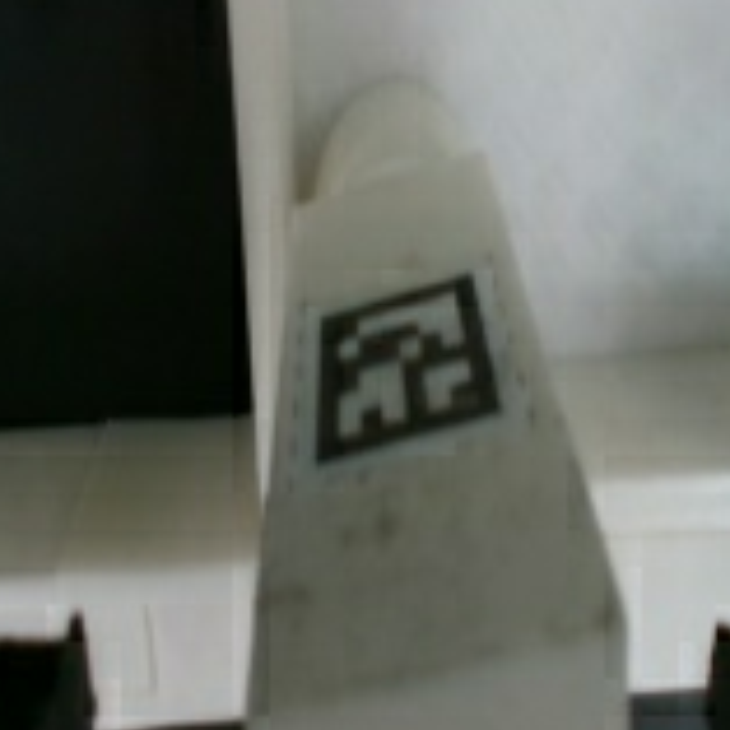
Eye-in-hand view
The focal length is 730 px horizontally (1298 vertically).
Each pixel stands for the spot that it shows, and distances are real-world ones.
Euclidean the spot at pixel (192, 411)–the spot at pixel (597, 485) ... 8cm
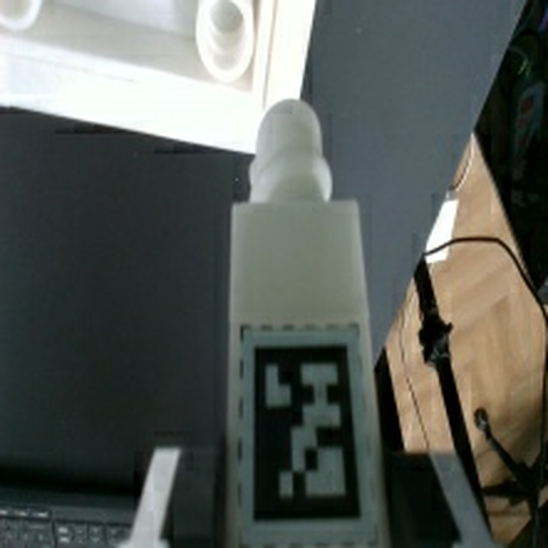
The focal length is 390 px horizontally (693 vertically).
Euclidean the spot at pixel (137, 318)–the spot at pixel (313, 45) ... 22cm
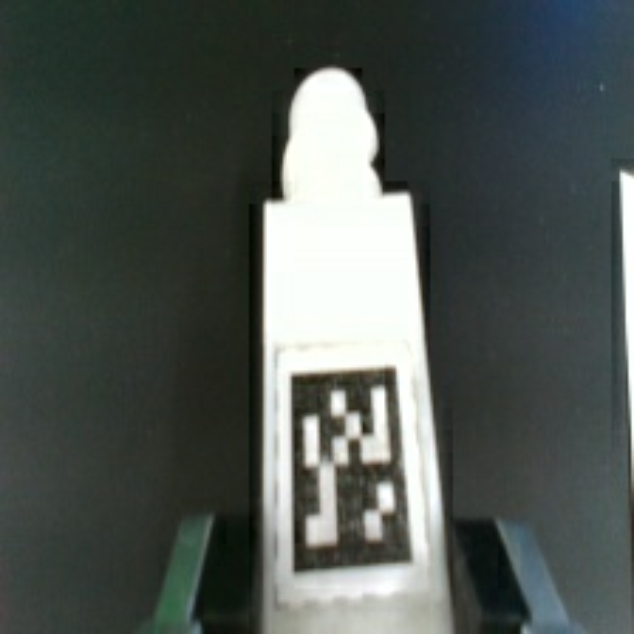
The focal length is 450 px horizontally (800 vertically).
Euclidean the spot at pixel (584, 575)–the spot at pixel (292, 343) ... 8cm
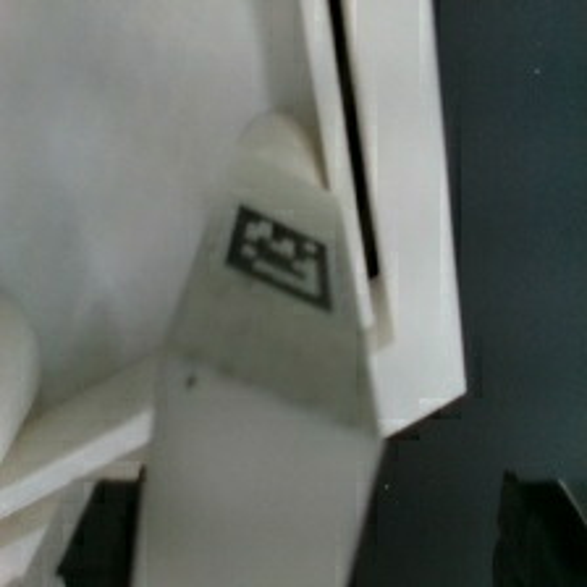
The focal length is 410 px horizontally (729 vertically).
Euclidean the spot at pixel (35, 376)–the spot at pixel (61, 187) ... 5cm
